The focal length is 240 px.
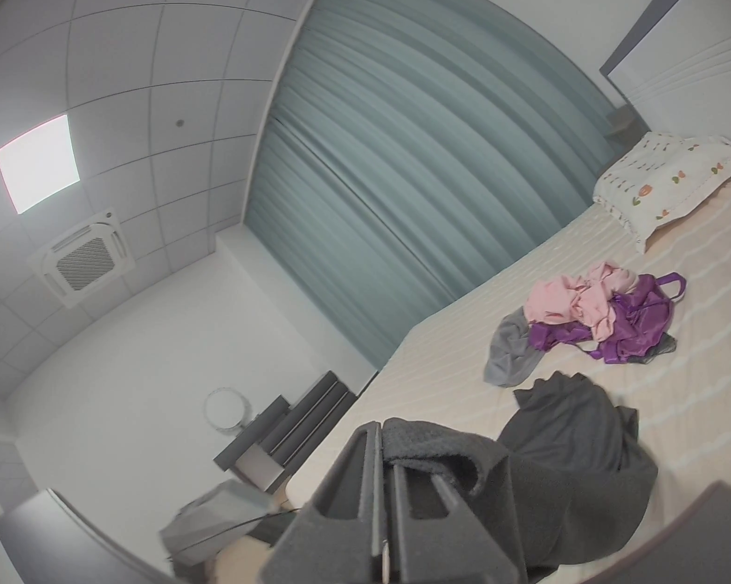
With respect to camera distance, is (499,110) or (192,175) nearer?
(499,110)

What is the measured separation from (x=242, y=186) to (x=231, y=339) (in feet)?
6.274

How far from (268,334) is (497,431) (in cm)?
308.4

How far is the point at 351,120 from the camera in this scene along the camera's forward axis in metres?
1.663

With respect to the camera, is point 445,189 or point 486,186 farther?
point 445,189

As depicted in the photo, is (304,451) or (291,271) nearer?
(304,451)

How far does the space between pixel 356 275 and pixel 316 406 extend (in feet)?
5.165

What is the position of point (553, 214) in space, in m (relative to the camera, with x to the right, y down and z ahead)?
(1.157, -0.493, 1.214)

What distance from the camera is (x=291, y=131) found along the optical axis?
6.625 feet

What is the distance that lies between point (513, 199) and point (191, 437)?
370.9cm

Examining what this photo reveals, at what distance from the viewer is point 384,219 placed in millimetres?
1950

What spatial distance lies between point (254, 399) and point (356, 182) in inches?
103.36

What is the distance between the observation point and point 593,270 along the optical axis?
427 millimetres

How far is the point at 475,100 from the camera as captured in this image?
45.48 inches

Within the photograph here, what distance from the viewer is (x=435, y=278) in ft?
6.374

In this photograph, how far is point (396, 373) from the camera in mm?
1300

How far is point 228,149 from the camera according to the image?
208.6 centimetres

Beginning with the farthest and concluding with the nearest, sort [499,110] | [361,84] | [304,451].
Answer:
1. [304,451]
2. [361,84]
3. [499,110]

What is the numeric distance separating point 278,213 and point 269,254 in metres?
0.701

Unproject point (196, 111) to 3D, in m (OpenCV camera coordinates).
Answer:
(-1.413, -1.500, 1.486)

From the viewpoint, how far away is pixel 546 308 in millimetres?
452

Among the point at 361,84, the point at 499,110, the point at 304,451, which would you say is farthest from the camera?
the point at 304,451

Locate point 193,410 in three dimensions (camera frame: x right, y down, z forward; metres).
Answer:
(-1.984, 1.319, 2.243)
